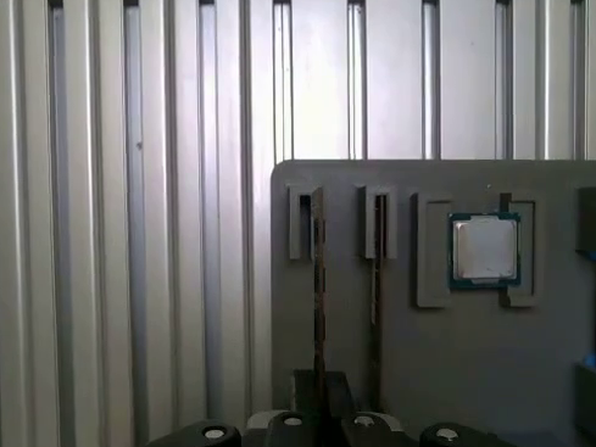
width of the square silver processor chip?
A) 0.03 metres B) 0.05 metres
A)
